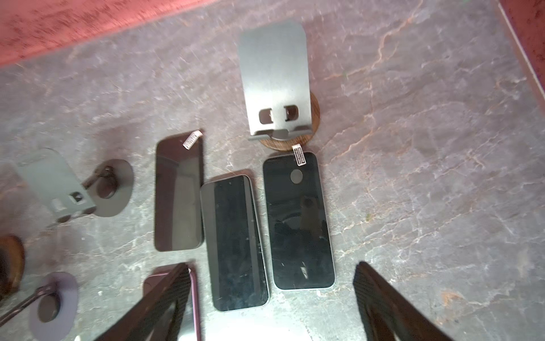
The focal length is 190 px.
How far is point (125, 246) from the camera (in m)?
0.272
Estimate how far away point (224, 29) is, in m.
0.320
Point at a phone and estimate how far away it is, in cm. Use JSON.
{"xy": [230, 219], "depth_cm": 24.5}
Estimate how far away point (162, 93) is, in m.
0.315
